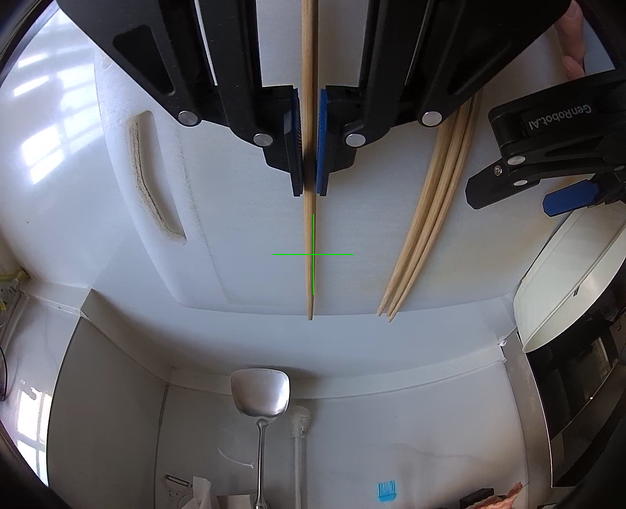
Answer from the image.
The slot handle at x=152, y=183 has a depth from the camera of 13.1 cm.
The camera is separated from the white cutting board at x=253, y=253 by 16.9 cm.
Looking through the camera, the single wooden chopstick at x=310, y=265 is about 17.1 cm away.
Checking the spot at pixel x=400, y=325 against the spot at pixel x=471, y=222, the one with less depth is the spot at pixel x=471, y=222.
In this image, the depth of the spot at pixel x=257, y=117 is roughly 6.7 cm.
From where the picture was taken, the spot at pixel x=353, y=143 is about 7.6 cm away.
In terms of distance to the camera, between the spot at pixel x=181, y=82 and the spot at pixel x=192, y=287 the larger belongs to the spot at pixel x=192, y=287.
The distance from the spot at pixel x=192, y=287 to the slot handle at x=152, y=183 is 10.3 cm.
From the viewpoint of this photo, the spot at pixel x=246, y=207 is 14.4 cm away.
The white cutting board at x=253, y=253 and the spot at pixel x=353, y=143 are 11.6 cm apart.
